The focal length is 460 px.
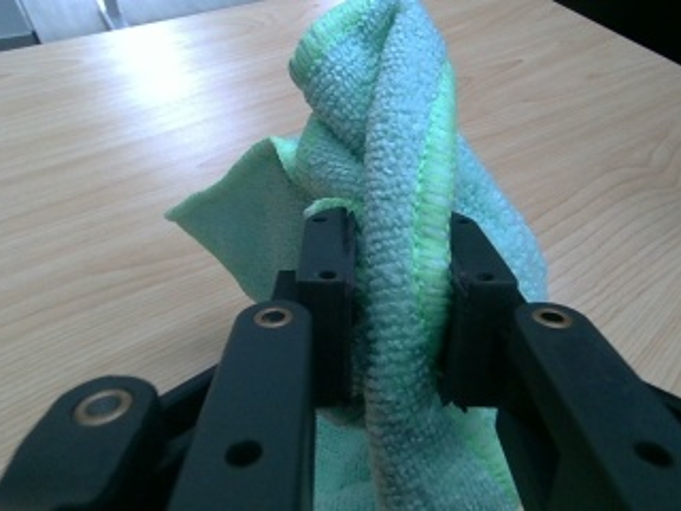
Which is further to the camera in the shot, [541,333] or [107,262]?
[107,262]

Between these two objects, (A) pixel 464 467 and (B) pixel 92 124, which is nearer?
(A) pixel 464 467

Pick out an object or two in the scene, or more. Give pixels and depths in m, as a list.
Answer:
- twisted green microfibre cloth (396, 182): 0.091 m
- wooden table (67, 160): 0.311 m

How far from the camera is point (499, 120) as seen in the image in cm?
37.3

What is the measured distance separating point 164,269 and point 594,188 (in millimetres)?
295

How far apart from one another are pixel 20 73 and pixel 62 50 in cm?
4.4

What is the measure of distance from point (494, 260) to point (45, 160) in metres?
0.322

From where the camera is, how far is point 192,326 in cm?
23.9

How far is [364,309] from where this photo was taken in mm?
90

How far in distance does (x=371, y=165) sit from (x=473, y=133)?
293 mm

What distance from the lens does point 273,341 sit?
6.9 centimetres

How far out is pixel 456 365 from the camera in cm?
8.3

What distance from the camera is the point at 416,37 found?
0.330 ft

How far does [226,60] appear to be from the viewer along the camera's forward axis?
15.87 inches

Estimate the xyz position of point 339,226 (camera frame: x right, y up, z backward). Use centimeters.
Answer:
(0.0, 0.6, -9.6)

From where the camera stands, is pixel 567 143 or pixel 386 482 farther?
pixel 567 143

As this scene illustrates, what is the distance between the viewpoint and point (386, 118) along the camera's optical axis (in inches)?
3.72

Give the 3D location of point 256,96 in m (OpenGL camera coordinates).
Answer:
(-0.067, 0.127, -0.371)
